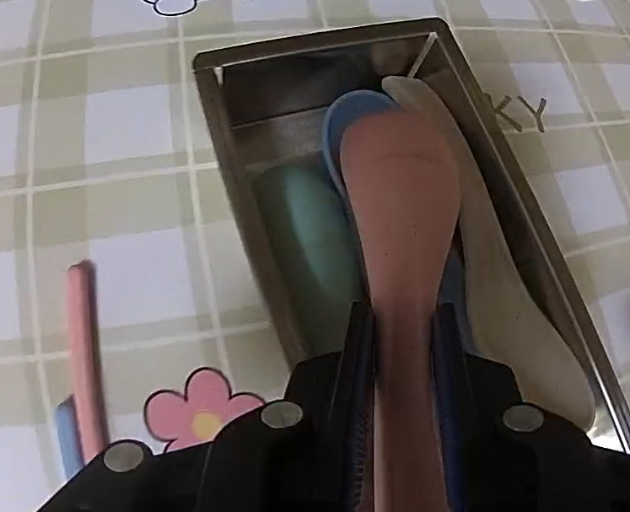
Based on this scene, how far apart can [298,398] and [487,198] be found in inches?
4.12

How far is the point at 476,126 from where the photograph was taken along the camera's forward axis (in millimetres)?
170

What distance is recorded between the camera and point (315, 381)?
3.82 inches

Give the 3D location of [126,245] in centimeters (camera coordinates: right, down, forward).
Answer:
(-6.8, -0.2, 17.8)

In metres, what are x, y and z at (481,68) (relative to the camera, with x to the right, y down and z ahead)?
(0.079, -0.089, 0.227)

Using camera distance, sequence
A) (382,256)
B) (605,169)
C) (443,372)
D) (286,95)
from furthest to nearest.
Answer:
1. (605,169)
2. (286,95)
3. (382,256)
4. (443,372)

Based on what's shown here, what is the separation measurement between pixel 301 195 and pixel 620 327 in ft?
0.49

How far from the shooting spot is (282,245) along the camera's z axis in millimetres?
165

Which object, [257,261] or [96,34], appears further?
[96,34]

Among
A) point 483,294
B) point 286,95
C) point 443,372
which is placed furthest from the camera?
point 286,95

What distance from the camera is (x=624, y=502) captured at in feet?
0.20

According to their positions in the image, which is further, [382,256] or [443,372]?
[382,256]

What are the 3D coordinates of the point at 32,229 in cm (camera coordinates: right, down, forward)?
(-10.6, -0.6, 17.2)

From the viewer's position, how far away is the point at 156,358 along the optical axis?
16.9cm

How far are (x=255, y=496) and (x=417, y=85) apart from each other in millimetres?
159

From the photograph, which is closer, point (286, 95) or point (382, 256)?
point (382, 256)

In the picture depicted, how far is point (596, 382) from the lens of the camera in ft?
0.49

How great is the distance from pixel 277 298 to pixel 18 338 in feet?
0.33

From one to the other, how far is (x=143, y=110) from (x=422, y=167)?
11.7cm

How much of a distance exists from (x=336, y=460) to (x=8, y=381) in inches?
5.41

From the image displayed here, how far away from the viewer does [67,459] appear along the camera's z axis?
0.15 m

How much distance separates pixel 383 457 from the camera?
0.11 metres

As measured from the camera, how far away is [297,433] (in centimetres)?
8.0
